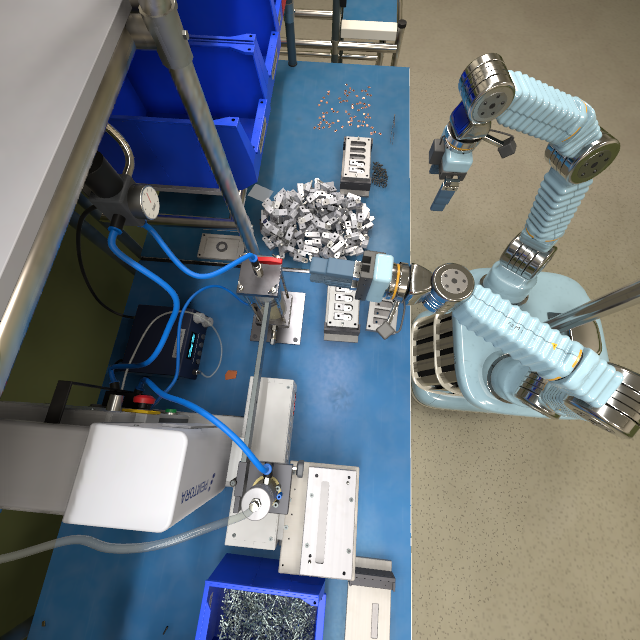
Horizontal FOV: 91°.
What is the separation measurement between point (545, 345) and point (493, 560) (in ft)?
4.295

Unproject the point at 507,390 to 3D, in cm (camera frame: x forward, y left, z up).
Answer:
(90.5, -54.0, -20.3)

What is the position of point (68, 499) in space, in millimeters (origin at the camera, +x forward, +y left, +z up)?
(332, 265, -189)

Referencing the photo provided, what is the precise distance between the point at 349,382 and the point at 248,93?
68.8 centimetres

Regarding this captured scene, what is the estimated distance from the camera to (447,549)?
1.310 meters

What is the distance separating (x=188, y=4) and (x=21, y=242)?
2.834 feet

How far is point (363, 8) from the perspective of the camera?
1152 mm

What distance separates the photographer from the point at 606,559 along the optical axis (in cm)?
129.8

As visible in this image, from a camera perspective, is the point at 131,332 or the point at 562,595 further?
the point at 562,595

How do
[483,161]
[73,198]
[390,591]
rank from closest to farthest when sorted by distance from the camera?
[73,198], [390,591], [483,161]

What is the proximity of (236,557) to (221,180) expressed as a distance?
0.690 metres

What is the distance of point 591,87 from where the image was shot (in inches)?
83.91

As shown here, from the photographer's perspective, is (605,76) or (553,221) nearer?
(553,221)

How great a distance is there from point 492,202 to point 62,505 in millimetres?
2172

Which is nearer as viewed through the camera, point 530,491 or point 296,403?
point 296,403

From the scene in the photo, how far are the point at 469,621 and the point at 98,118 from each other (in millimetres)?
1839

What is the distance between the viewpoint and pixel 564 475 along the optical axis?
1396 mm

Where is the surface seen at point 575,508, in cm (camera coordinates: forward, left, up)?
(135.6, -110.1, -81.2)

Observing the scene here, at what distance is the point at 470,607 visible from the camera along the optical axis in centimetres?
125.0

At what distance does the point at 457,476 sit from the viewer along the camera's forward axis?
139.5cm

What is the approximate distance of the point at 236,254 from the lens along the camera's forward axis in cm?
83.1

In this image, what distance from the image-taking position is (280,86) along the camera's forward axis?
3.381ft

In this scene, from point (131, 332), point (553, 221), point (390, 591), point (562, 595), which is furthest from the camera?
point (562, 595)
